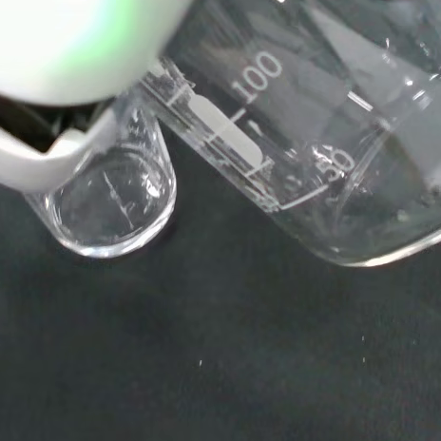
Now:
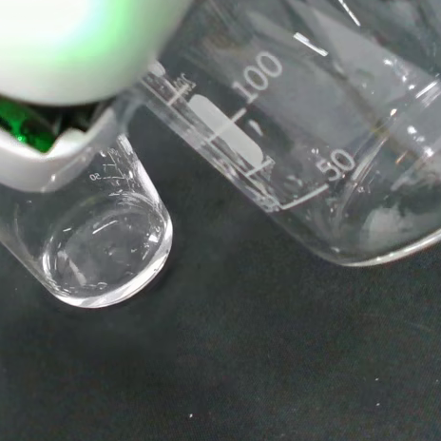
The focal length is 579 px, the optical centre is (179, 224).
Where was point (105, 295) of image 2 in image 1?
[109, 246]
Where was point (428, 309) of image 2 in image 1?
[409, 279]
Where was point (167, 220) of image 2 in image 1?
[172, 178]
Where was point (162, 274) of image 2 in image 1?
[166, 230]
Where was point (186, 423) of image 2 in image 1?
[192, 368]
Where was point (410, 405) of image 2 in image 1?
[390, 361]
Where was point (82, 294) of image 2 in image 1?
[86, 243]
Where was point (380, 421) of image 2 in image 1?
[364, 374]
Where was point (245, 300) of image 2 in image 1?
[246, 260]
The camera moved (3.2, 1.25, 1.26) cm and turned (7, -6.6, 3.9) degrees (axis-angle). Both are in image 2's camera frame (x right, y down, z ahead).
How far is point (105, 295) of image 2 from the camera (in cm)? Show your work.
Match in image 1: (109, 246)
Lens distortion: small
With the camera's turn undone = (109, 246) rotated by (-7, 6.6, -3.9) degrees = (180, 320)
Parallax in x = 180 - 105 = 75 px
Pixels from centre = 180 - 179 = 1 px
Depth = (focal length * move right - pixels from centre * move ahead) / parallax = (579 * 3.2 - 1 * 1.26) / 75 = (1852.8 - 1.26) / 75 = 1851.54 / 75 = 24.7 cm
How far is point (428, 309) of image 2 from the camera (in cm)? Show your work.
Match in image 1: (409, 279)
Lens distortion: small
With the camera's turn undone = (409, 279) rotated by (-7, 6.6, -3.9) degrees = (502, 337)
Parallax in x = 502 - 428 = 74 px
Pixels from centre = 502 - 179 = 323 px
Depth = (focal length * move right - pixels from centre * move ahead) / parallax = (579 * 3.2 - 323 * 1.26) / 74 = (1852.8 - 406.98) / 74 = 1445.82 / 74 = 19.5 cm
